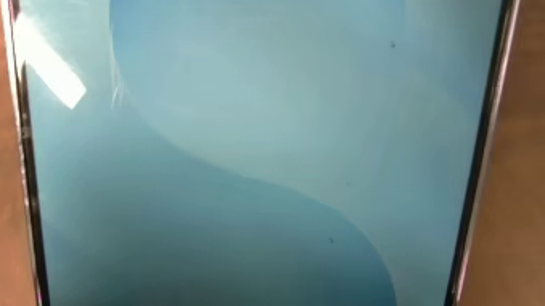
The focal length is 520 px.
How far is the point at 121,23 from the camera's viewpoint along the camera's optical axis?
73mm

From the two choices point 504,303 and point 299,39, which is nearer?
point 299,39

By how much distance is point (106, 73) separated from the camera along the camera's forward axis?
0.075 m

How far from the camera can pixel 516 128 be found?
9.3 cm

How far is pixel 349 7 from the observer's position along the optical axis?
7.4cm

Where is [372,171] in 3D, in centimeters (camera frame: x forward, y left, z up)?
(8.1, -1.5, -0.3)

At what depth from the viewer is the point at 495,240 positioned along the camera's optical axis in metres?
0.101

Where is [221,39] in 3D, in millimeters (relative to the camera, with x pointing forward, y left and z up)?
(74, 7, 16)

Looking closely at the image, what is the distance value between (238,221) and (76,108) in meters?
0.030

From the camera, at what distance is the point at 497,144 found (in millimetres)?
94

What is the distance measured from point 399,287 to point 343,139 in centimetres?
2.8

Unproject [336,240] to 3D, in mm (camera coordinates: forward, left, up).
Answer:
(84, -10, -14)

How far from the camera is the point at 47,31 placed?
0.073 metres

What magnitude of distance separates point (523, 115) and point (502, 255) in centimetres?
2.8

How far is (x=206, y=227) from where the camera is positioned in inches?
3.21

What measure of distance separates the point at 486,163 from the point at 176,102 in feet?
0.166

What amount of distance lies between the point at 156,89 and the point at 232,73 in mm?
11

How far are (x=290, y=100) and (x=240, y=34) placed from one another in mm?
12

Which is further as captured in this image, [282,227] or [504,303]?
[504,303]

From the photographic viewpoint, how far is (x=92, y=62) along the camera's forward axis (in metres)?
0.074
